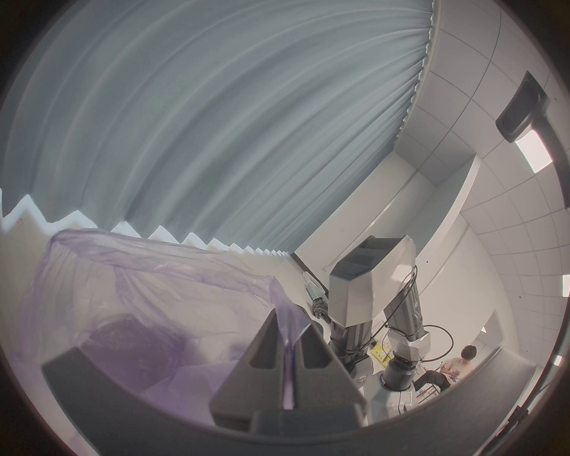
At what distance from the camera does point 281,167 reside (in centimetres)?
82.4

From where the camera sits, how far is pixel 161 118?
29.1cm

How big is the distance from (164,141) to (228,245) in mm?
843

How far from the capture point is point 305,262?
8.628ft

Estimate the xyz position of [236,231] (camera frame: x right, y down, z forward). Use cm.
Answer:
(-33.8, 2.6, 106.1)

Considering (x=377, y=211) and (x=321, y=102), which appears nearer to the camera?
(x=321, y=102)

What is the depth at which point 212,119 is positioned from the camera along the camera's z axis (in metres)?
0.42

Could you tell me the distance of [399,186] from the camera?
221.5 cm

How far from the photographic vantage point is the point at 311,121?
0.71 m

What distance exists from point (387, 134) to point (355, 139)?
91.3cm

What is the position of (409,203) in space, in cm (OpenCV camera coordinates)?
(210.5, -40.9, 214.8)

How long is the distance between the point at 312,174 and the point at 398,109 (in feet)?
4.64

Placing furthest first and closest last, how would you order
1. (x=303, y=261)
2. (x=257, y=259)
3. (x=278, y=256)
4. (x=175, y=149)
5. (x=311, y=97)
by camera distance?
(x=303, y=261)
(x=278, y=256)
(x=257, y=259)
(x=311, y=97)
(x=175, y=149)

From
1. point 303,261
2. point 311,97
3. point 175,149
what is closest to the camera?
point 175,149

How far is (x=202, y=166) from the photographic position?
576 millimetres

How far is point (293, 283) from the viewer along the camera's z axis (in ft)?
5.70

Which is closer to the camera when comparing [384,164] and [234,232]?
[234,232]

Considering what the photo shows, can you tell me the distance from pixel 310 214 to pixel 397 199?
1659mm

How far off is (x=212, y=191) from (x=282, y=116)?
0.45m

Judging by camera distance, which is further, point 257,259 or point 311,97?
point 257,259

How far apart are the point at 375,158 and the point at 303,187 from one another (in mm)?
1566

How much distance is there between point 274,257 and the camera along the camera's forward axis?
1.88 m

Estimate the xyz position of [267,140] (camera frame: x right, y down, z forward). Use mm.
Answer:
(-75, -373, 605)
